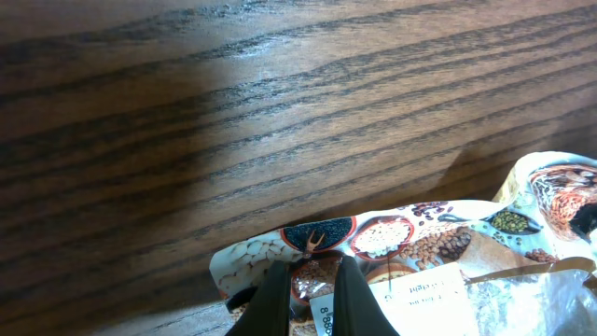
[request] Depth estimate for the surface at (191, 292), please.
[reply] ~0.088 m
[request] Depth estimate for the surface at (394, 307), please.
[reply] ~0.097 m
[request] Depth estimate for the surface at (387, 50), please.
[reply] ~0.092 m
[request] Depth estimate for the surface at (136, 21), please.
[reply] ~0.068 m
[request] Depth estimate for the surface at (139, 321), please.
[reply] ~0.084 m
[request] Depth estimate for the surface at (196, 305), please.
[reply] ~0.090 m
